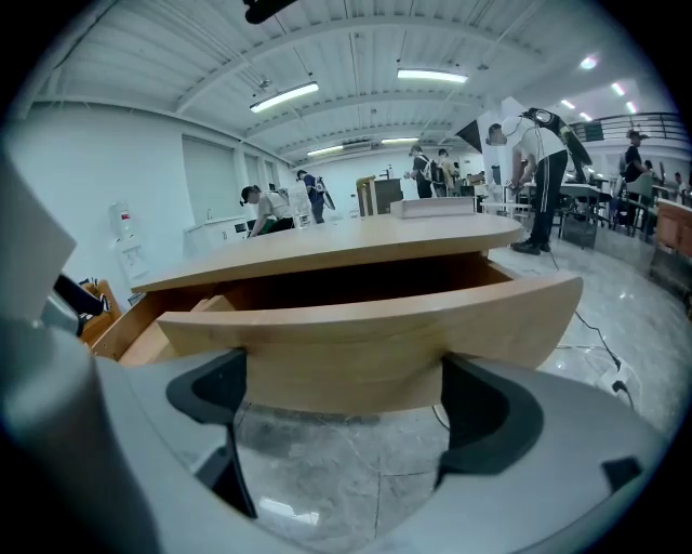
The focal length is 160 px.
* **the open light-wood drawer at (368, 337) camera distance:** 6.9 cm
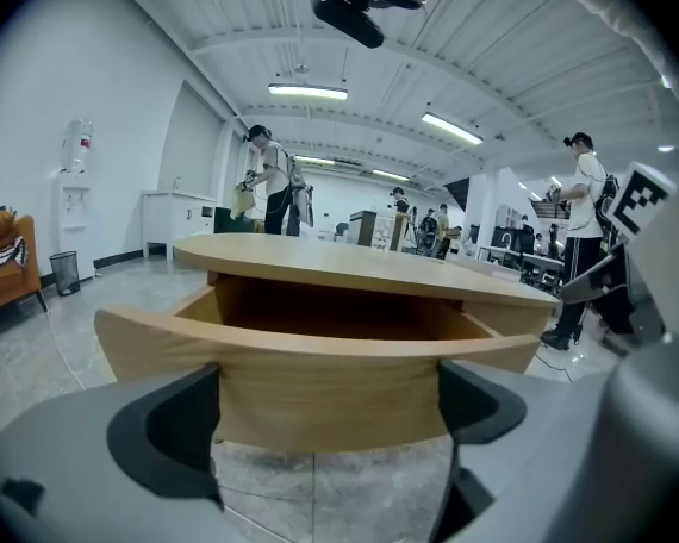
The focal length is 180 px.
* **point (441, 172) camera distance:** 476.1 cm
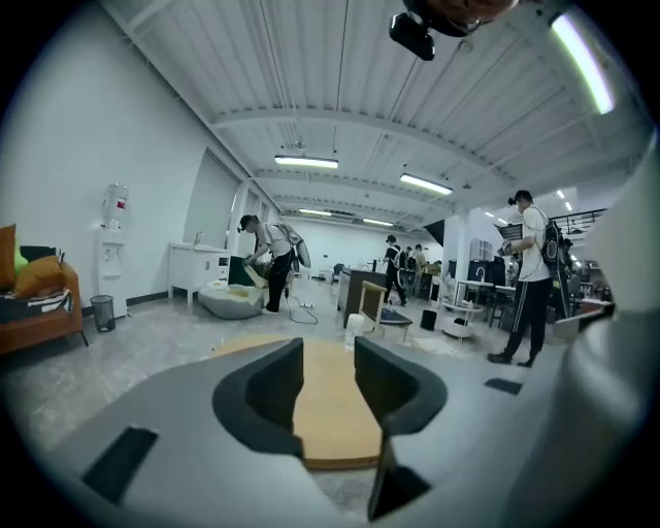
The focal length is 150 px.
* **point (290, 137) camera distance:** 223.9 cm
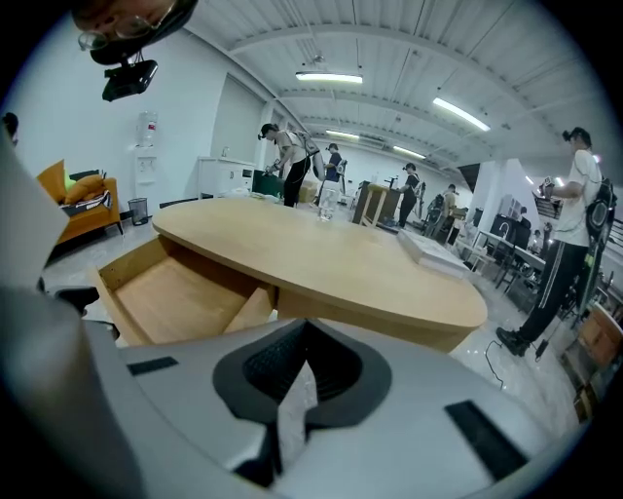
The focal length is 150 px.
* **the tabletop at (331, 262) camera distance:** 25.9 cm
